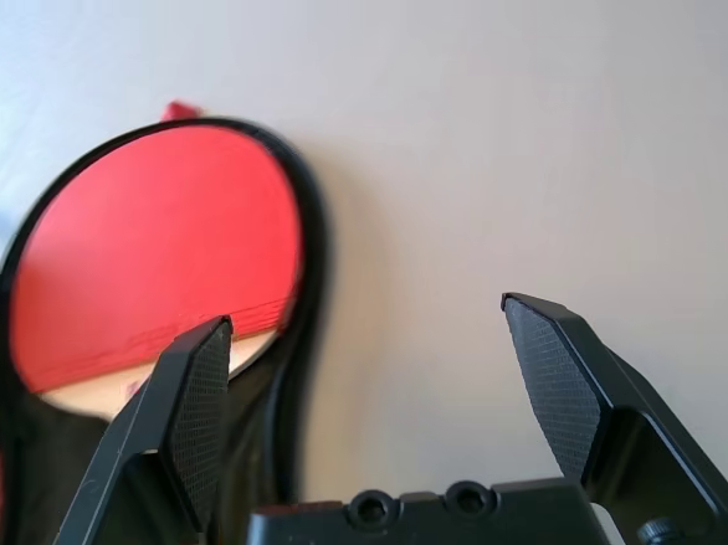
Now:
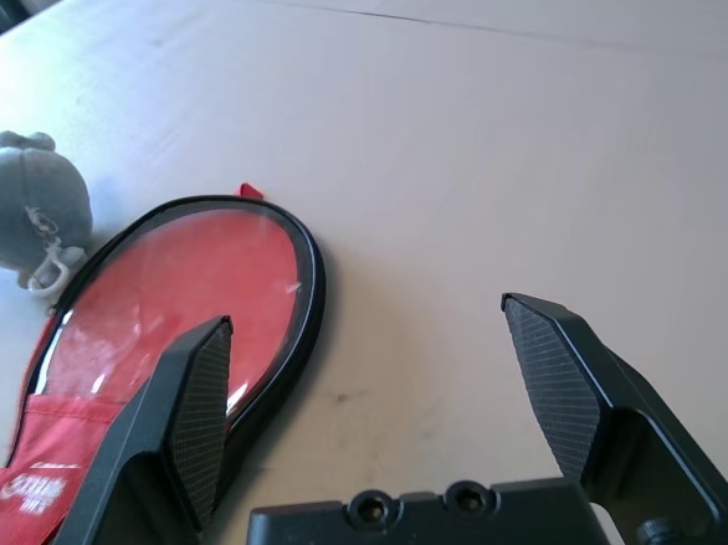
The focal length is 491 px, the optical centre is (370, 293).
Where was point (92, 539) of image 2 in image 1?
on the gripper
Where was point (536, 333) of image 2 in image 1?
on the gripper
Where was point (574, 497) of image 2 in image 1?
on the gripper
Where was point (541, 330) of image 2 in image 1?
on the gripper
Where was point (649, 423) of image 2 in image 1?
on the gripper
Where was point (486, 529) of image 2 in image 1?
on the gripper
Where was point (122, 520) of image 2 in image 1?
on the gripper
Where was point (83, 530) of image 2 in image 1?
on the gripper
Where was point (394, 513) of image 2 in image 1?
on the gripper
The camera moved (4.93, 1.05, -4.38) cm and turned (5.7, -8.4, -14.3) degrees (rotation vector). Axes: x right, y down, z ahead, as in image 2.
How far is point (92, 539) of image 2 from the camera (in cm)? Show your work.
In image 1: it moves with the camera, so can't triangulate
Depth by eye ≈ 6.5 cm
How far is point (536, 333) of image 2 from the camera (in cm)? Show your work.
In image 1: it moves with the camera, so can't triangulate
Depth by eye ≈ 11.4 cm
